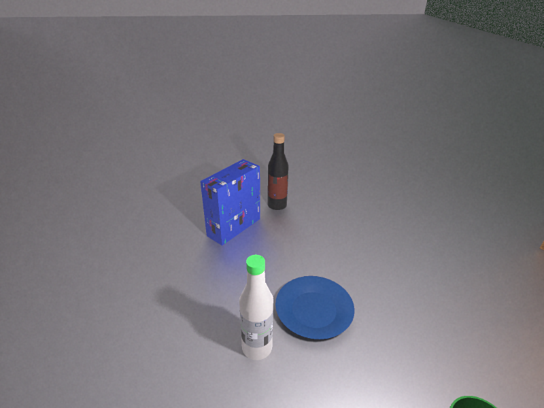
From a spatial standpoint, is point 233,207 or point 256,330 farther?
point 233,207

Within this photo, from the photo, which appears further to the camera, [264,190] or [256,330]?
[264,190]

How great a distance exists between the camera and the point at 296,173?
1.286 metres

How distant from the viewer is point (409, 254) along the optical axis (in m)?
0.944

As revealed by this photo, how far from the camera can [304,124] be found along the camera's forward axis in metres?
1.648

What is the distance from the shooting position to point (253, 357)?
690mm

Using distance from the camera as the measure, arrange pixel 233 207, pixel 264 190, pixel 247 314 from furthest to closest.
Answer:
pixel 264 190, pixel 233 207, pixel 247 314

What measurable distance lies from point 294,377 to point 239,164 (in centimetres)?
53.6

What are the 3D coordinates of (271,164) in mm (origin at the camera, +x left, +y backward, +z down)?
(1, -1024, -113)

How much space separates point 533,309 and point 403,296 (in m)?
0.281

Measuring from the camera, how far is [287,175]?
1.048 metres

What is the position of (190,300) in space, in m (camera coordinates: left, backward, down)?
(0.182, -0.810, 0.217)

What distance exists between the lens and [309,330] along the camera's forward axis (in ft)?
2.418

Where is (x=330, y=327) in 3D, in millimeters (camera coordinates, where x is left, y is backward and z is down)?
(-121, -747, 255)

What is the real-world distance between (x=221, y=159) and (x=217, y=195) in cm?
51.7

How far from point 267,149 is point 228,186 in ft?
1.896

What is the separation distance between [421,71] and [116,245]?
2279 millimetres

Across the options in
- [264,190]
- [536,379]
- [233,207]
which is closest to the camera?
[536,379]

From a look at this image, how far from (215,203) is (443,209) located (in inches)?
27.59

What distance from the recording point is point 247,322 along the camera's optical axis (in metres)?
0.636

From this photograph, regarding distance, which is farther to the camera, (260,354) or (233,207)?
(233,207)

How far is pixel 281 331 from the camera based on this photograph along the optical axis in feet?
2.452

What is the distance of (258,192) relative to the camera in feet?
3.278
